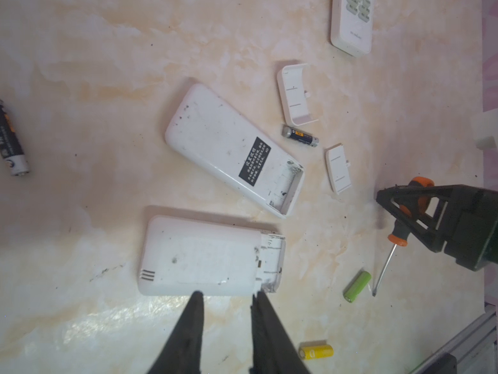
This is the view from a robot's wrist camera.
Does the black label at (260, 151) lie on the left-hand or right-hand side of the gripper? Right.
Pick whichever of the screwdriver and the green battery is closer to the fingertips. The green battery.
in gripper-cam coordinates, is the black label at (260, 151) an up move or a down move? Up.
Shift the hand to face the white remote control: how much over and up or down? Right 15.3 cm, up 11.3 cm.
With 50 cm more along my pointing direction, would I still be short of the white remote control? No.
Project the fingertip-to-black label at (260, 151) vector onto the approach axis: how long is it? 11.6 cm.
